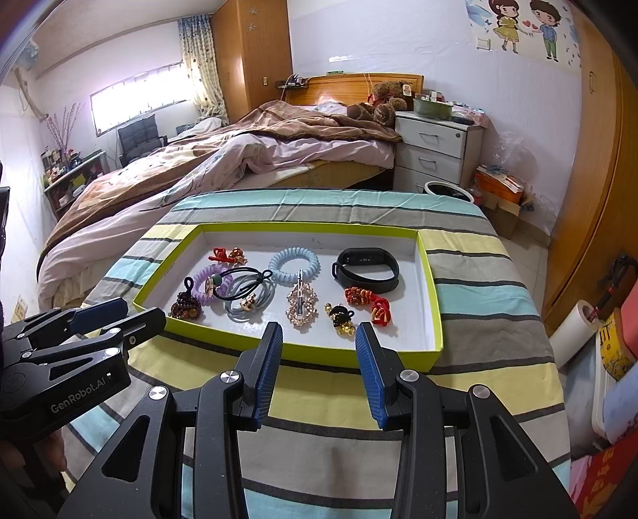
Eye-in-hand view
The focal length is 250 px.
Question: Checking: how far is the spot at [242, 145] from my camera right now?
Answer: 0.733 m, roughly.

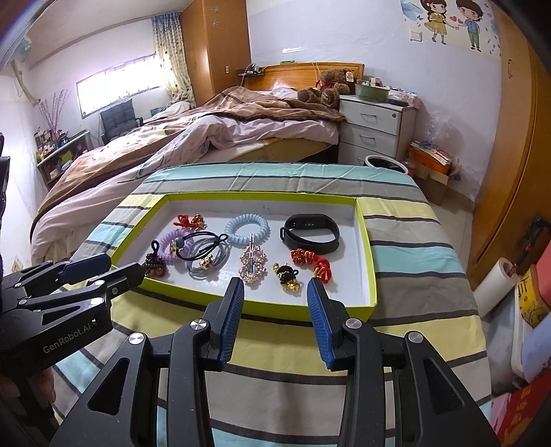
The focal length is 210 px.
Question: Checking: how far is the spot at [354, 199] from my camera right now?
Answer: 0.248 m, roughly.

